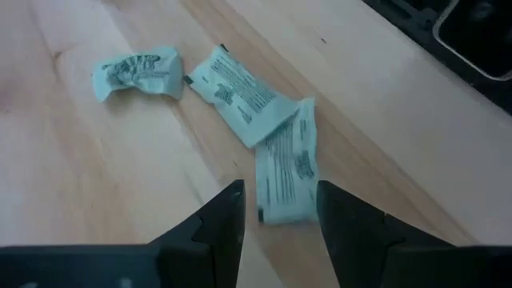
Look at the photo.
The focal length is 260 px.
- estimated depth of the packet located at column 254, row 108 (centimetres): 13.3
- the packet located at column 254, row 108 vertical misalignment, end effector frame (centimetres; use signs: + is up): 2.8
